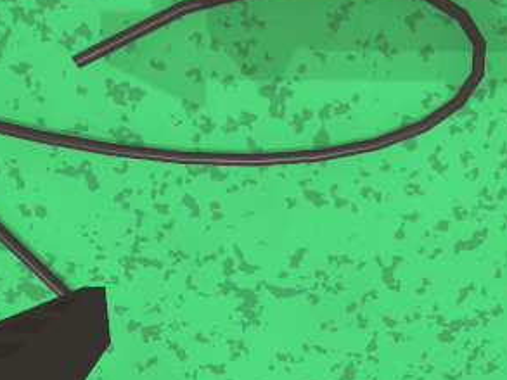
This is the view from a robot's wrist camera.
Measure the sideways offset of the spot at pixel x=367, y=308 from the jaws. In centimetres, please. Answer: 1.8cm right
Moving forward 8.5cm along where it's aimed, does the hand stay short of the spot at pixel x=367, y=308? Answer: yes
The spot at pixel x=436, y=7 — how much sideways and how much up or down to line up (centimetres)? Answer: 4.2cm right, then 6.8cm up
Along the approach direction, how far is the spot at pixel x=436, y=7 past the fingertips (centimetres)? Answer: about 11.9cm
